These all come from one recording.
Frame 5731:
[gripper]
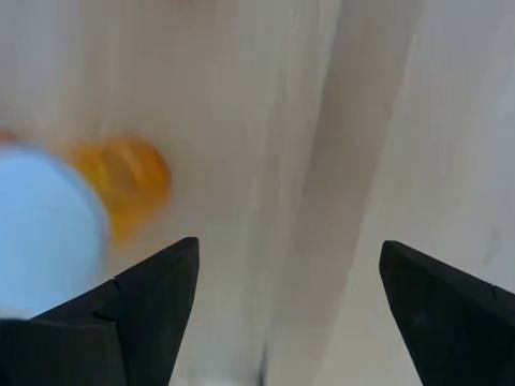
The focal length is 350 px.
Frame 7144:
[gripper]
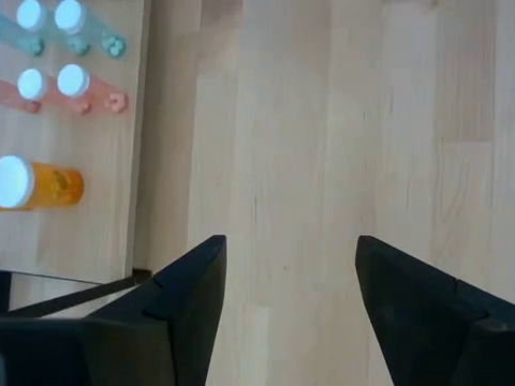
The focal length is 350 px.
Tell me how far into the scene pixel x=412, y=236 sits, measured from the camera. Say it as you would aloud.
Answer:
Thirty centimetres.
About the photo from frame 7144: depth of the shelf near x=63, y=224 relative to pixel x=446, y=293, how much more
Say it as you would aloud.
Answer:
Twenty-nine centimetres.
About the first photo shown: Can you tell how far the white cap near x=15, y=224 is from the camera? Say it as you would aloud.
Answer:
Eight centimetres.
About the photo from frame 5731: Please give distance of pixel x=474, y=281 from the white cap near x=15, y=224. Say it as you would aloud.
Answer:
Eleven centimetres.
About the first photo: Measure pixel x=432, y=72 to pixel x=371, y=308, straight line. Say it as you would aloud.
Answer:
Thirteen centimetres.
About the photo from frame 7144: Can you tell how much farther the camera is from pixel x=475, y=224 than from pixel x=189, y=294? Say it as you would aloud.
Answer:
Twenty-two centimetres.
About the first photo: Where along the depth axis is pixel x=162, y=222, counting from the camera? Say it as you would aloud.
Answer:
Fifteen centimetres.
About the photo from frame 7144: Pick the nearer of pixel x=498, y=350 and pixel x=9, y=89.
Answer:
Pixel x=498, y=350.
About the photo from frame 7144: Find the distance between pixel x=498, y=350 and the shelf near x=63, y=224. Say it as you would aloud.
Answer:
Thirty-nine centimetres.
